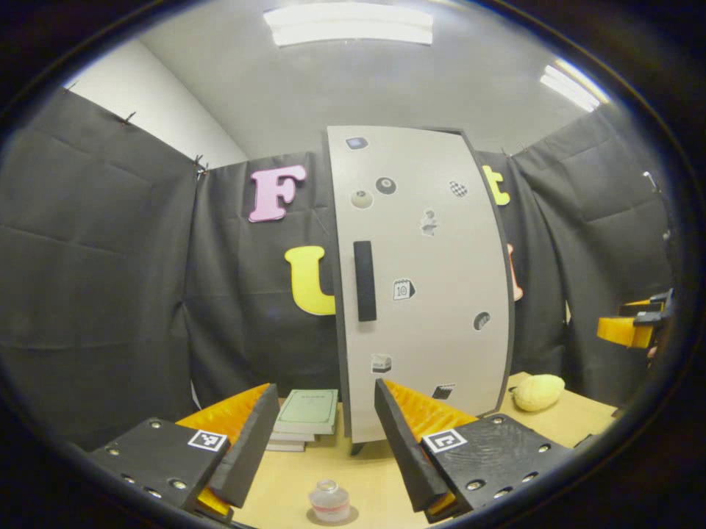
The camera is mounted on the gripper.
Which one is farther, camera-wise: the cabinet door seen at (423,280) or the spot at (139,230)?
the spot at (139,230)
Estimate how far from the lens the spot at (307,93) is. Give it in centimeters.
roughly 164.2 cm
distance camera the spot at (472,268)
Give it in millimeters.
roughly 477 mm
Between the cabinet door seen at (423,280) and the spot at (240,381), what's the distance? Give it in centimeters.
roughly 96.9 cm
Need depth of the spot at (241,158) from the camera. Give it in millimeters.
roughly 2347 mm
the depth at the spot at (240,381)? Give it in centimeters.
roughly 87.6 cm
